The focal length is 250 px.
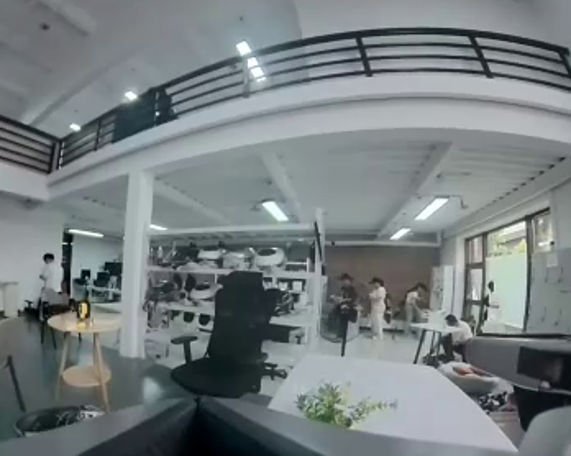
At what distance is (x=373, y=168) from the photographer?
17.927 ft

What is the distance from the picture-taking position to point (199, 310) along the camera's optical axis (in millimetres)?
3432

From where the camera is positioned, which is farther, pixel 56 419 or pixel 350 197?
pixel 350 197

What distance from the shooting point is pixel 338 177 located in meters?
6.015

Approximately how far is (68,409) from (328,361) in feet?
7.622

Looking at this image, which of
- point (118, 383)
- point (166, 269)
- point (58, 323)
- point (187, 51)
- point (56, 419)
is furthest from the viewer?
point (187, 51)

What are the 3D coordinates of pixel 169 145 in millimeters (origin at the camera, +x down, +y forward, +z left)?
(-1507, 3974, 1889)

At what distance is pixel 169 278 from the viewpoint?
419.2 cm

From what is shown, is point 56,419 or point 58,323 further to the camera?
point 58,323

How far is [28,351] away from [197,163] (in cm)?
492.0

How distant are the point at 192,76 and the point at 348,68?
2828mm

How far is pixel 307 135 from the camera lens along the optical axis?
3496 mm

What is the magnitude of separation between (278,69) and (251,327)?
13.736ft

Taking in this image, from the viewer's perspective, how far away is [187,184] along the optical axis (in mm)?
6069

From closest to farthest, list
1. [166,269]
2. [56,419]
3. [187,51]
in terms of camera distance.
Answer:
[56,419], [166,269], [187,51]

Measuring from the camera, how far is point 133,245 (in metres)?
3.833

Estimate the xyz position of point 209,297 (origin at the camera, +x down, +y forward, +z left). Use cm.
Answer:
(110.8, 374.7, 118.0)

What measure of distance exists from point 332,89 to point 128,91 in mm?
7615

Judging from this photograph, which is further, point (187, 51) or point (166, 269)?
point (187, 51)

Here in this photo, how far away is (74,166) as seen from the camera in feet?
14.613

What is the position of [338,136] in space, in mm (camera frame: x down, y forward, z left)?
(-1222, 3523, -747)

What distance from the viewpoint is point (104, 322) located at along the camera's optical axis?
1.871m

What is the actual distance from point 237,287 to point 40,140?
7402 mm
